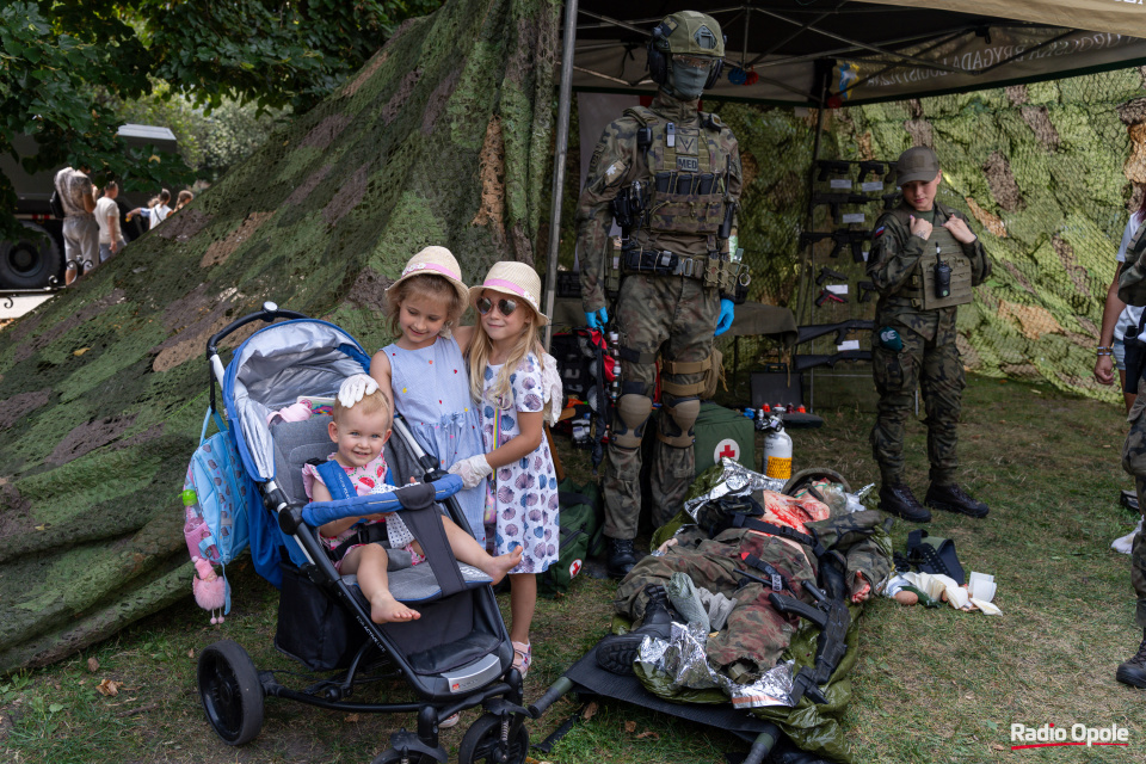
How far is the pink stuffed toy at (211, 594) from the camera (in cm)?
290.8
